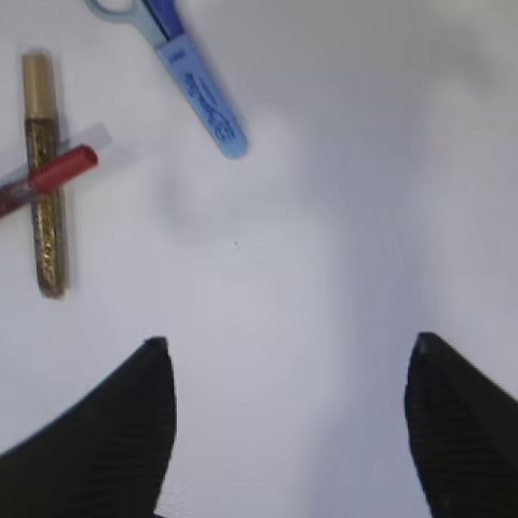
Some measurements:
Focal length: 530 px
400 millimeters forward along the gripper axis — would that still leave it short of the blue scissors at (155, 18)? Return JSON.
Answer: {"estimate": false}
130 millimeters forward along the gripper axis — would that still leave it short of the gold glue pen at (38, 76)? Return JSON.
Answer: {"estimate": true}
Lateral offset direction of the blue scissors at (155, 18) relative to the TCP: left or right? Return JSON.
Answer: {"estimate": "left"}
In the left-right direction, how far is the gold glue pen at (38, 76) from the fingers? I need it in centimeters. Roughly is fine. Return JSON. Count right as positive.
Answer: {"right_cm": -12}
